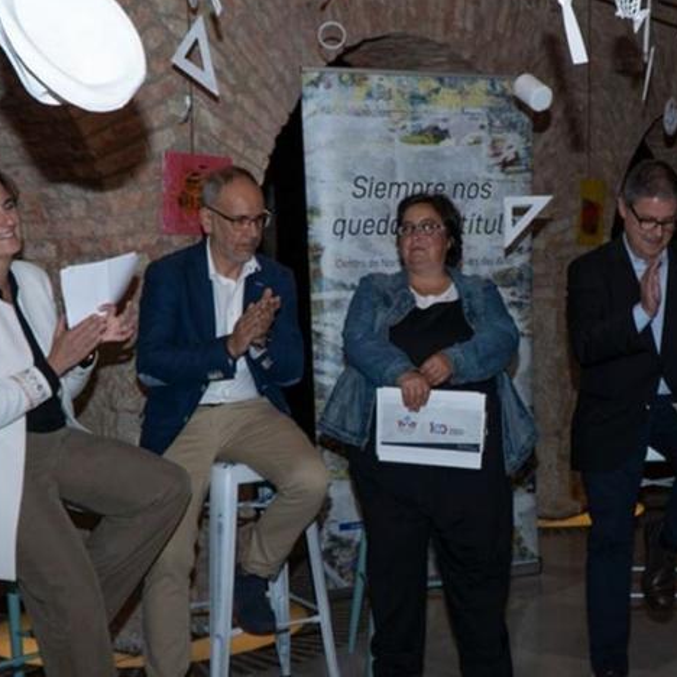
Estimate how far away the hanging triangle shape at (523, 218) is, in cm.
501.2
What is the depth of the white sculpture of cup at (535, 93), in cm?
493.4
